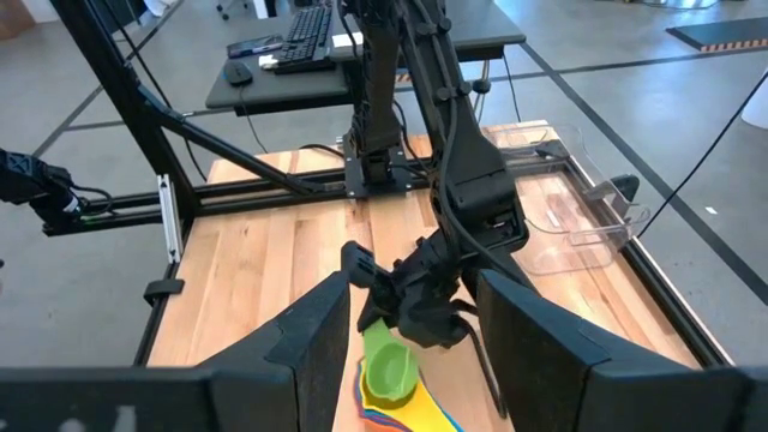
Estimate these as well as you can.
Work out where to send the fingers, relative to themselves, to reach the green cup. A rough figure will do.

1 millimetre left; 255 millimetres down; 272 millimetres forward

